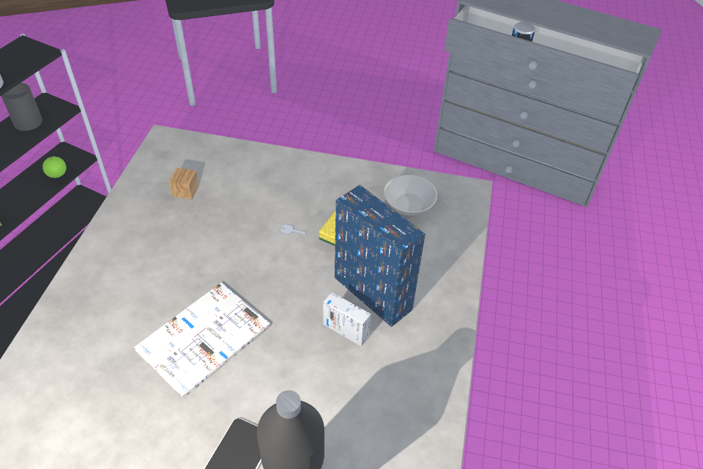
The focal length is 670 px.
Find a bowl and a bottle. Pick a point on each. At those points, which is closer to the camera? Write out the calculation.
Bowl: pixel (410, 194), depth ≈ 149.6 cm
Bottle: pixel (291, 434), depth ≈ 83.0 cm
Depths: 83.0 < 149.6
Answer: bottle
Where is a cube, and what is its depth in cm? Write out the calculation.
Pixel: (184, 183)
Edge pixels: (168, 181), (198, 185)
Apparent span = √((198 − 168)² + (185 − 181)²) = 30 px
True span ≈ 6.5 cm
Distance from the camera = focal length × true span ÷ apparent span = 670 × 6.5 ÷ 30 = 145.2 cm
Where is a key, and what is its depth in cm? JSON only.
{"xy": [290, 230], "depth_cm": 141.5}
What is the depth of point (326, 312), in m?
1.226
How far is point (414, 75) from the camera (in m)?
3.260
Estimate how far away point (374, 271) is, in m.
1.200
